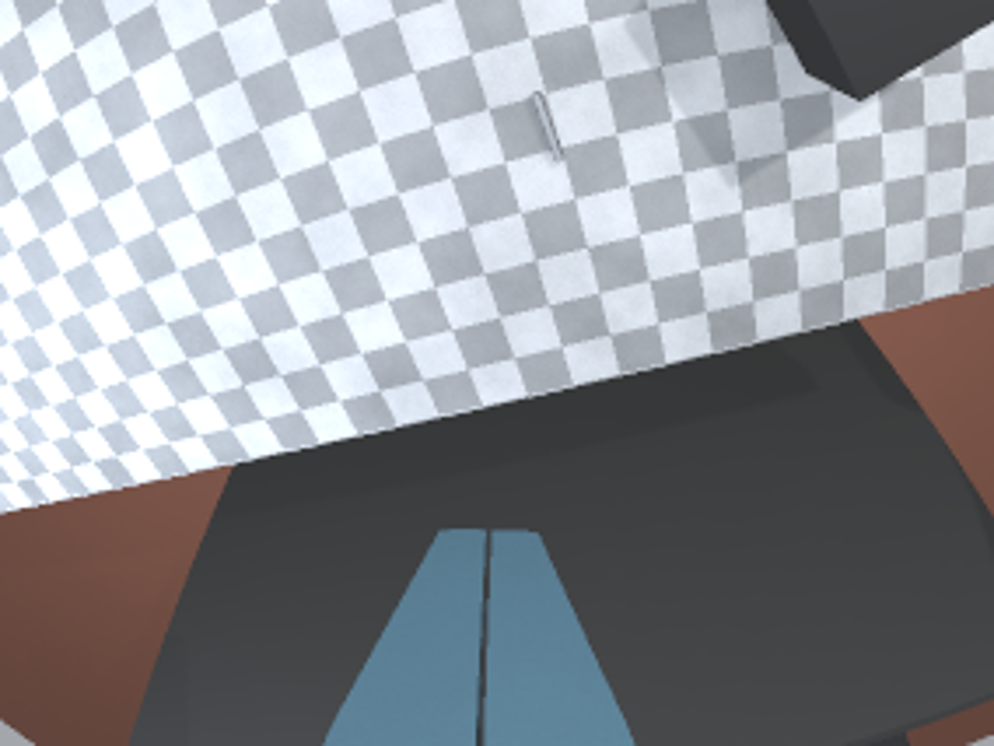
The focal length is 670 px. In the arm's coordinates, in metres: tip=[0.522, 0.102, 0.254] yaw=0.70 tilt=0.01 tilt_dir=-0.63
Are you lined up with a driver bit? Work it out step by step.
Driver bit: pixel (547, 127)
Going straight down, the gripper lands at: (509, 135)
Error right in the image ≈ 0.018 m
Error up in the image ≈ 0.006 m
Image right, in the arm's axes = (cos(yaw), sin(yaw)) = (cos(0.70), sin(0.70)) = (0.765, 0.644)
Image up, in the arm's axes = (-sin(yaw), cos(yaw)) = (-0.644, 0.765)
Move = error right × image right + error up × image up = 0.018 × (0.765, 0.644) + 0.006 × (-0.644, 0.765) = (0.010, 0.016) m
New position = tip + move = (0.522, 0.102) + (0.010, 0.016) = (0.532, 0.118) m
Distance to move = √(0.010² + 0.016²) = 0.019 m
Lined up (within 0.02 m)? 0.019 < 0.02, so yes
